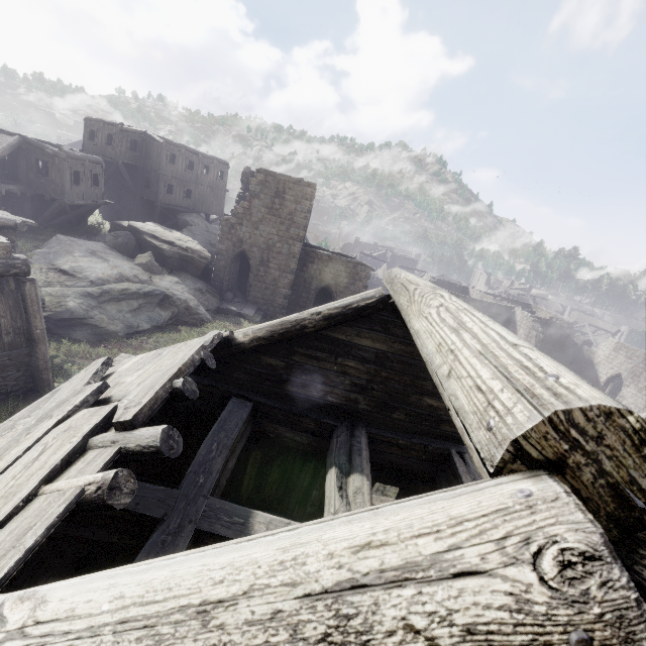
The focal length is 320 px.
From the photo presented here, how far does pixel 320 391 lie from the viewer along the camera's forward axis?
587cm

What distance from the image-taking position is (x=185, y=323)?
1900cm

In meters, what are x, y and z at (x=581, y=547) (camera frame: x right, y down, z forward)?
(0.54, 0.47, 0.67)

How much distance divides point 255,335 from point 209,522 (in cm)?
275

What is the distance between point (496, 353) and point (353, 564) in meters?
0.84

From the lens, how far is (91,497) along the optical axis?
2.49 meters

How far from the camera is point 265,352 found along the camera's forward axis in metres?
5.73

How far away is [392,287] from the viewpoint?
14.0 ft

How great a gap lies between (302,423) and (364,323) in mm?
2156

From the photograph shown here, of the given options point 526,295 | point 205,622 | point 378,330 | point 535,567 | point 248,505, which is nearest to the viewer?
point 535,567

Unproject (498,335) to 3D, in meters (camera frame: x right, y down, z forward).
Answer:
(0.73, 0.05, 1.35)

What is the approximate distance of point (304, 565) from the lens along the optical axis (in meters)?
0.83

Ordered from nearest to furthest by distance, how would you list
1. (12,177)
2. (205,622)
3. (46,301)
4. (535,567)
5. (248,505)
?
1. (535,567)
2. (205,622)
3. (248,505)
4. (46,301)
5. (12,177)

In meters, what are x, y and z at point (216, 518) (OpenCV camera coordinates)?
(-1.19, 2.18, 3.60)

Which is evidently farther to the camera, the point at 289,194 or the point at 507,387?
the point at 289,194

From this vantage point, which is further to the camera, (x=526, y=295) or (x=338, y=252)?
(x=526, y=295)

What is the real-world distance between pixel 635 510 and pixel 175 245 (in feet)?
83.0

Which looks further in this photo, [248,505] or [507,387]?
[248,505]

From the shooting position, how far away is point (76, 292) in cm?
1415

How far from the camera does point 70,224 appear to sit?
2552 cm

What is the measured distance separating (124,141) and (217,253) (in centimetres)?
1497

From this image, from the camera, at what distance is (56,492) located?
2537 mm

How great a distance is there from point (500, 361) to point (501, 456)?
0.37m
